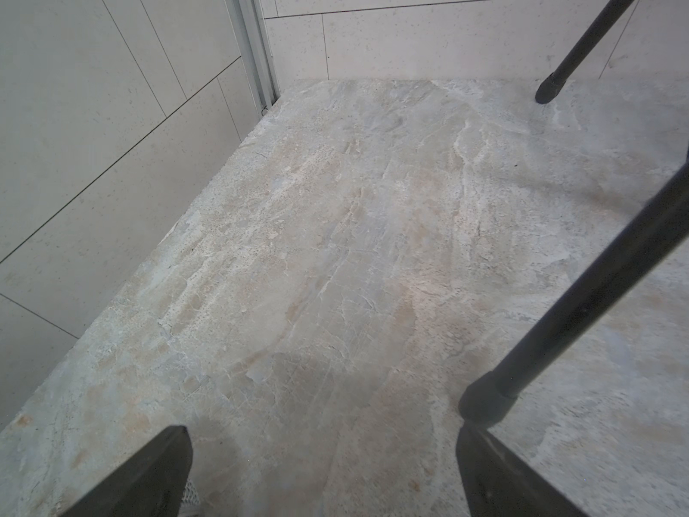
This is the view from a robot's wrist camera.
Input: What is the depth value of the point at column 357, row 426?
[1] 148 millimeters
[2] 84 millimeters
[3] 48 millimeters
Output: [1] 148 millimeters
Input: How much extra distance from the camera does the point at column 589, row 78 have compared with the point at column 77, row 460?
[1] 117 millimeters
[2] 183 millimeters
Output: [2] 183 millimeters
Input: Give me the depth of the point at column 599, row 219.
[1] 22 millimeters
[2] 100 millimeters
[3] 214 millimeters
[4] 47 millimeters
Output: [3] 214 millimeters
